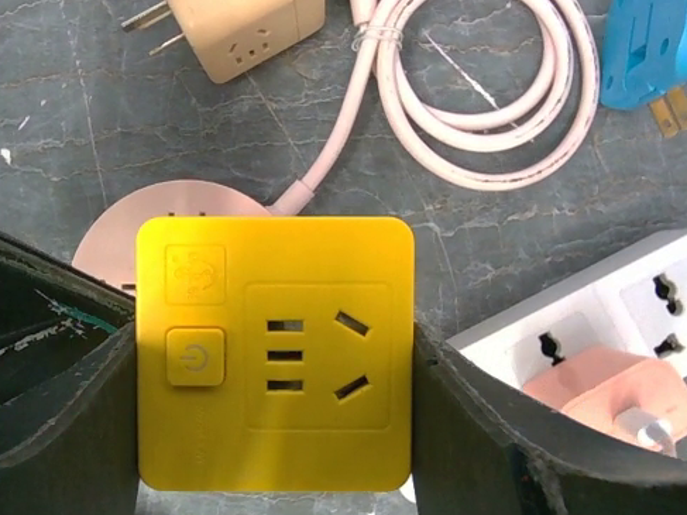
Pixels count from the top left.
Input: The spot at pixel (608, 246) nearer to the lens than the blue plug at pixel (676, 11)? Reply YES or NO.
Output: NO.
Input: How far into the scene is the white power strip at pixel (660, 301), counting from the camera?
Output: 24.8 centimeters, roughly.
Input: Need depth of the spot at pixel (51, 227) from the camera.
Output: Approximately 27.1 centimeters.
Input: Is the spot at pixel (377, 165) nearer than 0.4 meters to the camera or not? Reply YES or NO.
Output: YES.
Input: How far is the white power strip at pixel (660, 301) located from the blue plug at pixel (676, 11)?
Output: I get 10.5 centimeters.
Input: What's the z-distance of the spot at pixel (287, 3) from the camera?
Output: The spot at pixel (287, 3) sits about 23.0 centimeters away.
